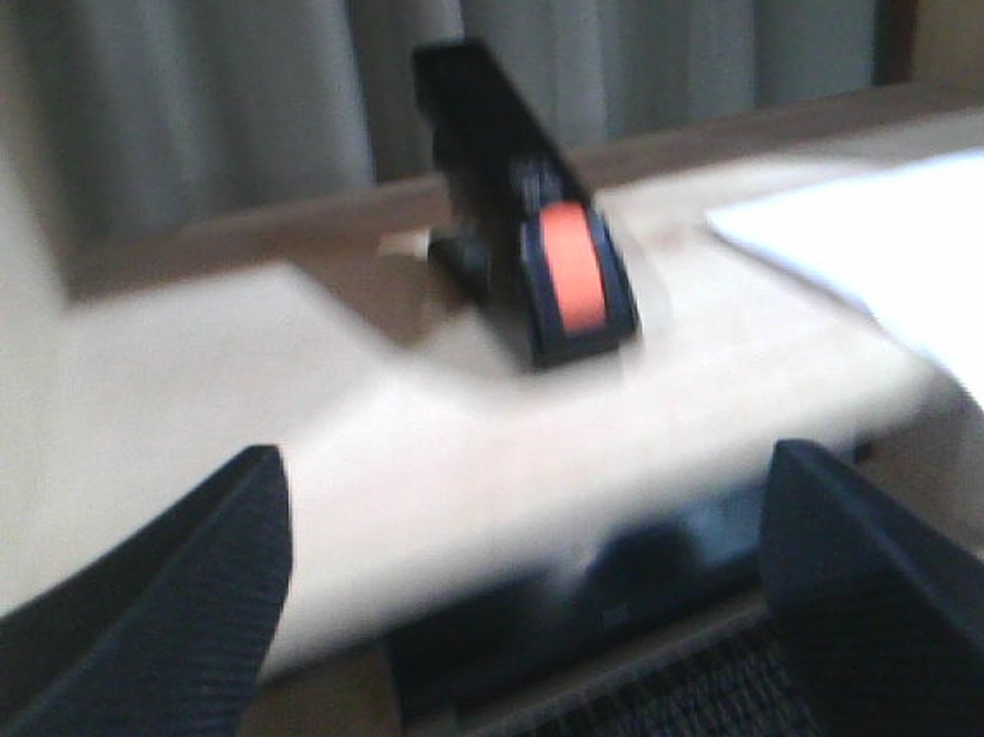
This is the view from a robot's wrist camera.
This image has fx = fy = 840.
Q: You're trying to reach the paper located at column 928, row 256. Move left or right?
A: right
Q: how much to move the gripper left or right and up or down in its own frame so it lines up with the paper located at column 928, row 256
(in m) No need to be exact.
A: 0.17 to the right, 0.04 down
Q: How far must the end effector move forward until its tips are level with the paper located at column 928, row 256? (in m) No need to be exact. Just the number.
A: 0.22
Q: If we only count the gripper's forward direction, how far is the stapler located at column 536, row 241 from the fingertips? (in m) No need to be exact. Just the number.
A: 0.15
